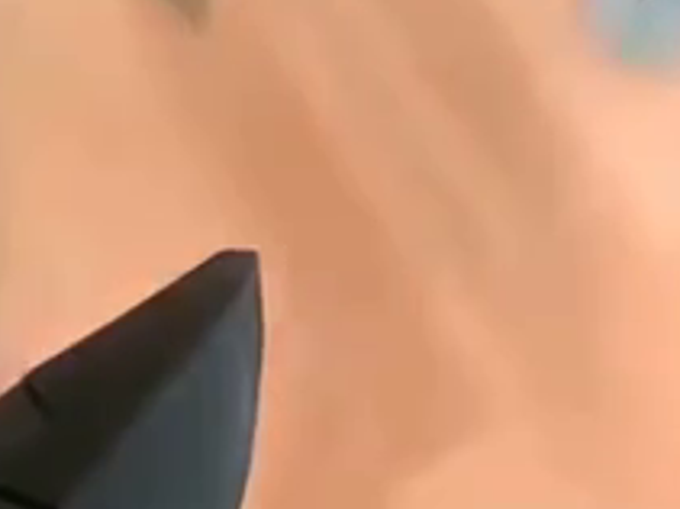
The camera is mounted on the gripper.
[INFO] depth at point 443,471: 346 millimeters
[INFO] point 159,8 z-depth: 413 millimeters
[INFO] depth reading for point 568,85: 423 millimeters
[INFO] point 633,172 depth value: 408 millimeters
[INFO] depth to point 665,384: 369 millimeters
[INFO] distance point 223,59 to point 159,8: 36 millimeters
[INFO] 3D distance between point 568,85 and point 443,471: 170 millimeters
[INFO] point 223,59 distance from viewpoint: 406 millimeters
